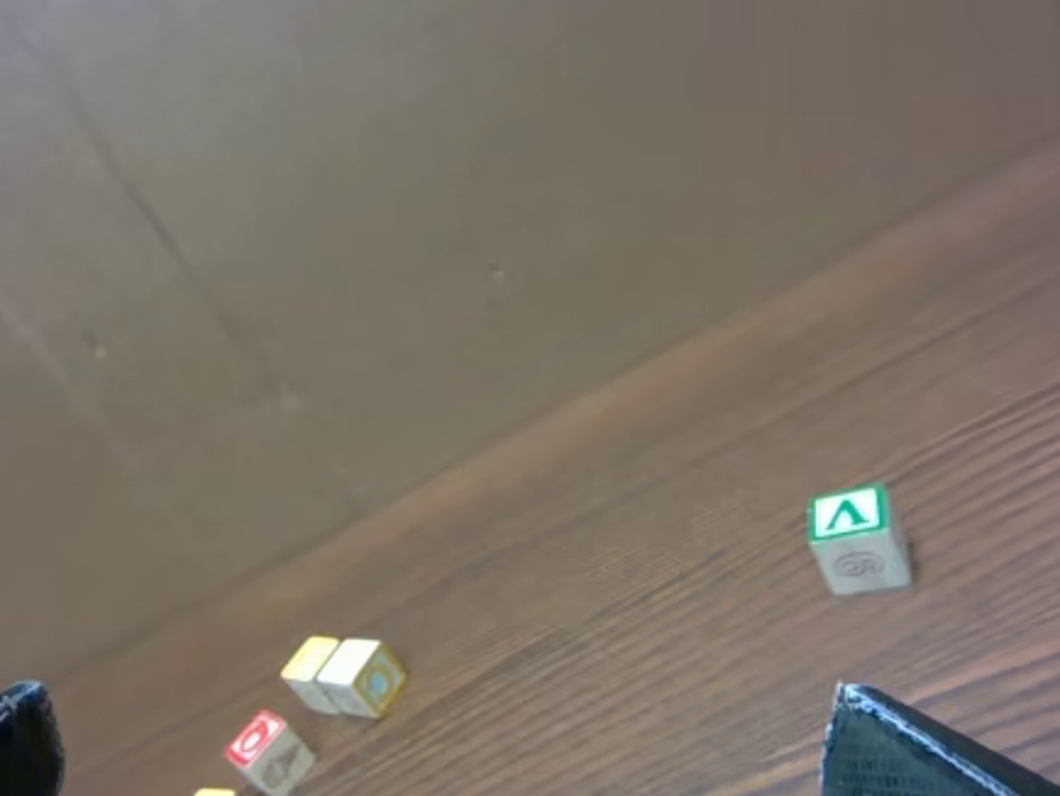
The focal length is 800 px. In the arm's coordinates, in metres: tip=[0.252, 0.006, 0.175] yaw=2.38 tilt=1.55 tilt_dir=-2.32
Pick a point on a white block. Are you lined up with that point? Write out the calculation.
White block: pixel (301, 670)
Where the gripper would land if lowered straight down: below the image
Offset right in the image ≈ -0.198 m
Offset up in the image ≈ 0.280 m
Image right, in the arm's axes = (cos(yaw), sin(yaw)) = (cos(2.38), sin(2.38)) = (-0.724, 0.690)
Image up, in the arm's axes = (-sin(yaw), cos(yaw)) = (-0.690, -0.724)
Move = offset right × image right + offset up × image up = -0.198 × (-0.724, 0.690) + 0.280 × (-0.690, -0.724) = (-0.050, -0.339) m
New position = tip + move = (0.252, 0.006) + (-0.050, -0.339) = (0.202, -0.333) m
Length of the move = √((-0.050)² + (-0.339)²) = 0.343 m
Lined up (within 0.02 m)? 0.343 ≥ 0.02, so no
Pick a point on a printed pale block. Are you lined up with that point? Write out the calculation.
Printed pale block: pixel (360, 675)
Where the gripper would land if lowered straight down: below the image
Offset right in the image ≈ -0.156 m
Offset up in the image ≈ 0.255 m
Image right, in the arm's axes = (cos(yaw), sin(yaw)) = (cos(2.38), sin(2.38)) = (-0.724, 0.690)
Image up, in the arm's axes = (-sin(yaw), cos(yaw)) = (-0.690, -0.724)
Move = offset right × image right + offset up × image up = -0.156 × (-0.724, 0.690) + 0.255 × (-0.690, -0.724) = (-0.063, -0.292) m
New position = tip + move = (0.252, 0.006) + (-0.063, -0.292) = (0.189, -0.286) m
Length of the move = √((-0.063)² + (-0.292)²) = 0.299 m
Lined up (within 0.02 m)? 0.299 ≥ 0.02, so no
